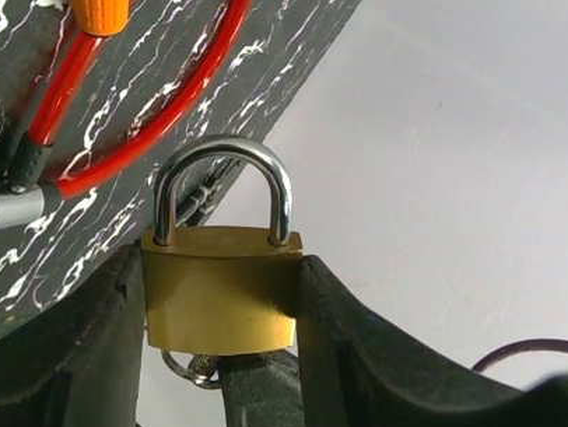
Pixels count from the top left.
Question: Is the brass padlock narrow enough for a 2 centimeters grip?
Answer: no

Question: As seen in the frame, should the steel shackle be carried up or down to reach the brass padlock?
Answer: down

